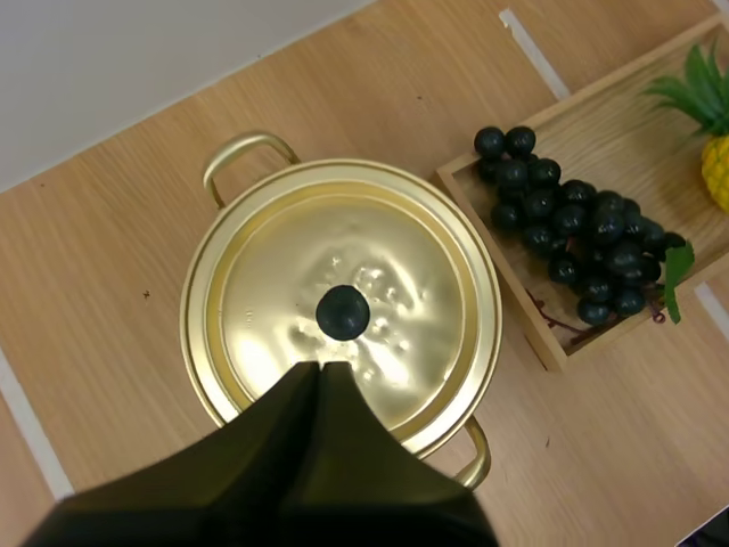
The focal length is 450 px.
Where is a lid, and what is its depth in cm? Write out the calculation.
Pixel: (285, 275)
Edges: (188, 270), (501, 327)
Size in the image = sqrt((501 - 188)^2 + (327 - 270)^2) = 318 px
True size ≈ 17.0 cm
Depth = focal length * true size / size in the image = 450 * 17.0 / 318 = 24.1 cm
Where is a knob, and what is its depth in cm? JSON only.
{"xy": [341, 311], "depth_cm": 21.0}
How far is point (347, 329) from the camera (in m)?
0.211
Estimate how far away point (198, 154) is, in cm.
32.2
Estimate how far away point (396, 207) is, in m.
0.250
